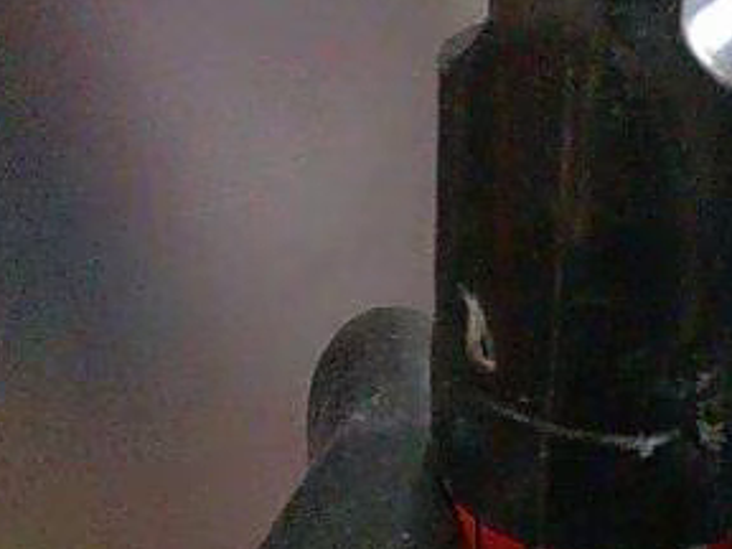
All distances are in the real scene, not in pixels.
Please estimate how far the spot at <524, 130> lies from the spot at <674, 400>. 0.7 inches
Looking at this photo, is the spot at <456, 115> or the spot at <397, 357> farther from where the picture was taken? the spot at <397, 357>
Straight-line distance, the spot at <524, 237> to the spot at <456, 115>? 0.3 inches
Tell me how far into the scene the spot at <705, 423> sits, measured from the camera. 2.4 inches
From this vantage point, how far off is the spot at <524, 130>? 2.3 inches
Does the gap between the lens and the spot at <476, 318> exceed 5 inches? nope
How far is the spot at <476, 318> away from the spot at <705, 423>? 0.6 inches
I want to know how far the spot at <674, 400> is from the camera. 2.3 inches
